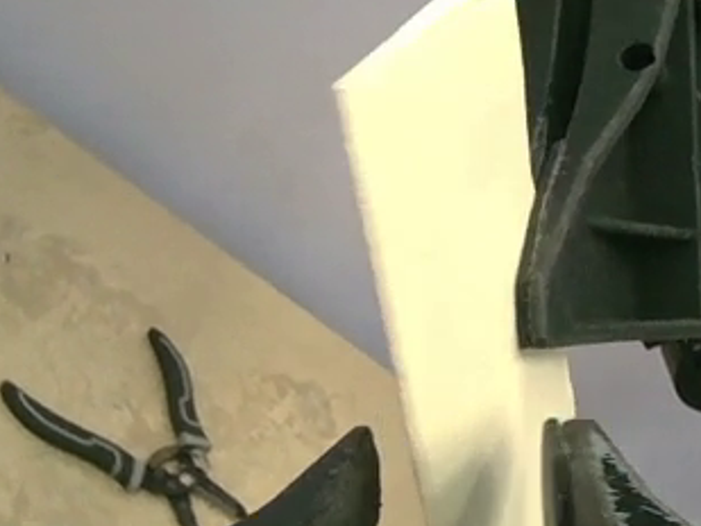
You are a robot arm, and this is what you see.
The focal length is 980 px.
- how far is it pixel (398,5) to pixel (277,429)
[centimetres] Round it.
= 34
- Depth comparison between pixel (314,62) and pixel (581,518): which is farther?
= pixel (314,62)
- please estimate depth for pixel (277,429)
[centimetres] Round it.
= 76
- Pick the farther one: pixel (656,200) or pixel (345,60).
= pixel (345,60)
